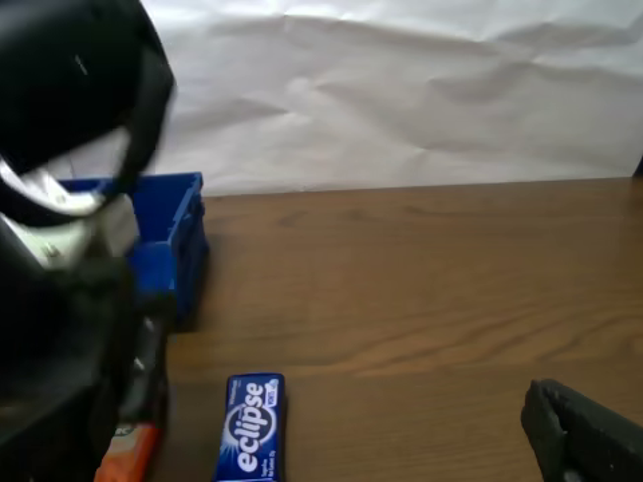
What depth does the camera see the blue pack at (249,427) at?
25.8 cm
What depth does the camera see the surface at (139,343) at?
18.2 cm
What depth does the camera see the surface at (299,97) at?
56.0 cm
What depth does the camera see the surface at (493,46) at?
54.7 cm
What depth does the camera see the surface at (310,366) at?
33.6 cm
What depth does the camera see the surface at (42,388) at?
14.4 cm
